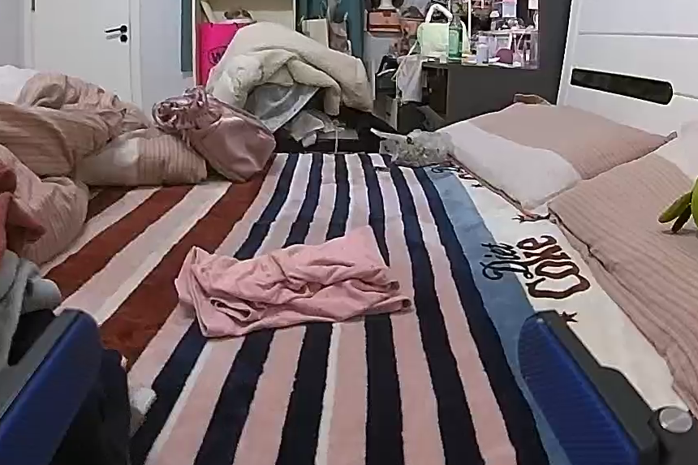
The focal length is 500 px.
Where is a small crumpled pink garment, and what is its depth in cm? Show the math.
Position in the image: (291, 283)
Edge pixels: (178, 297), (389, 270)
Size in pixels = √((389 − 178)² + (297 − 270)²) = 213 px
Real size ≈ 26.9 cm
Distance from the camera = focal length × real size / size in pixels = 500 × 26.9 / 213 = 63.1 cm
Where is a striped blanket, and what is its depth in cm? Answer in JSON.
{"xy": [352, 432], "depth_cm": 39.1}
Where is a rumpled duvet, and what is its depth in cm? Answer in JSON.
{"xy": [12, 131], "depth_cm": 71.3}
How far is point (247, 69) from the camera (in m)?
1.90
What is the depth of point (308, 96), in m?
2.01
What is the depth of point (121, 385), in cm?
35.1
